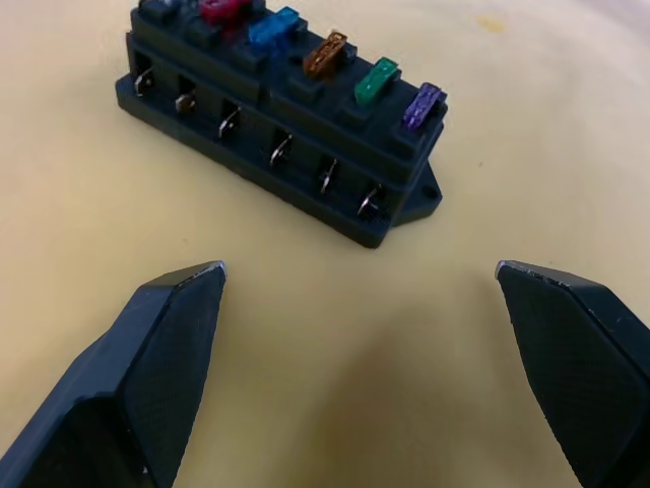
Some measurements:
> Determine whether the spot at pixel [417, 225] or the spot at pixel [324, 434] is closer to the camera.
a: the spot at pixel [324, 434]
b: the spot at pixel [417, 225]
a
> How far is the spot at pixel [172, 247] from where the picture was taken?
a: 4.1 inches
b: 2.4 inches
a
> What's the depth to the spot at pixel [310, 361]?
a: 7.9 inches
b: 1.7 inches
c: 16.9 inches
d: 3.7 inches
d
